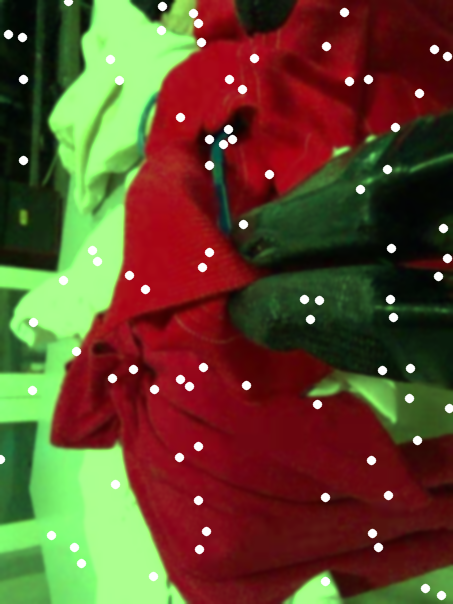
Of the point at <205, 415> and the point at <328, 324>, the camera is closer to the point at <328, 324>.
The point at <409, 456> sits 27.2 cm from the camera.
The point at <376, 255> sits 6.5 cm from the camera.
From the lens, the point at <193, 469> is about 27.1 cm away.
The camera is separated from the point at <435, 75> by 21.2 cm.
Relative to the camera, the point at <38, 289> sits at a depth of 50.4 cm.
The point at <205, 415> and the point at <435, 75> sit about 22.2 cm from each other.
